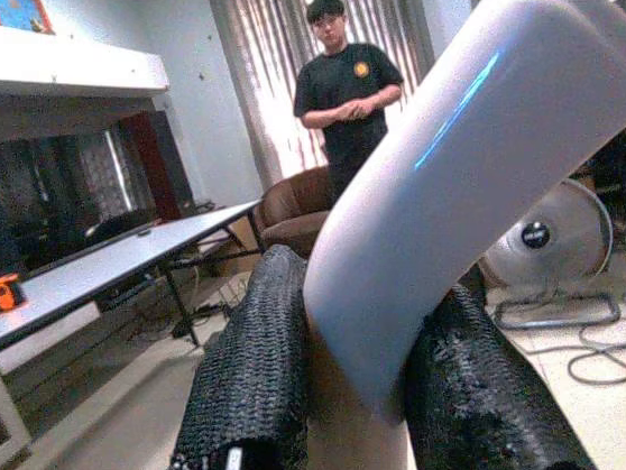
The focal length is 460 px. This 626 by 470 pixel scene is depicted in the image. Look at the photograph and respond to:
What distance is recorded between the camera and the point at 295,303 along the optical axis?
76mm

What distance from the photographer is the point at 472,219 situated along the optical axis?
66mm

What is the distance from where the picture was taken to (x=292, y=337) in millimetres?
67

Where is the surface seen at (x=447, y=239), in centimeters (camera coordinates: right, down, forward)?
(1.9, 0.1, 6.6)

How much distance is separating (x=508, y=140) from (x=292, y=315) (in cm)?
4.1

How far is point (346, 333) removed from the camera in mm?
71

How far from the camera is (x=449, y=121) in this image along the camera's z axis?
6.4 cm

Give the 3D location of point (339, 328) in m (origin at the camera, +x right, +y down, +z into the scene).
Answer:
(0.004, 0.015, 0.071)

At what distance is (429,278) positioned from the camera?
0.222 feet

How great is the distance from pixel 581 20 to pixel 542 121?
0.014 metres

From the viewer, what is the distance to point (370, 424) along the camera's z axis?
0.075 metres

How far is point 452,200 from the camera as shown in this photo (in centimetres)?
6.5

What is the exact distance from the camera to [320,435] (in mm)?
77

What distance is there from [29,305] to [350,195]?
4.023ft

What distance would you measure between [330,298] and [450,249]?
2.0 centimetres

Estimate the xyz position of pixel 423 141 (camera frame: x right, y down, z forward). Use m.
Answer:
(0.016, -0.013, 0.066)
